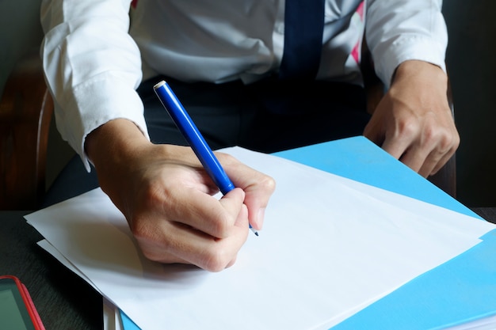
Operator: How long is the blue pen at pixel column 195, row 138? (in centimeters)
Robot: 13.5cm.
Operator: Not the length, the width: how wide is the blue pen at pixel column 195, row 138? (in centimeters)
Robot: 1.1cm.
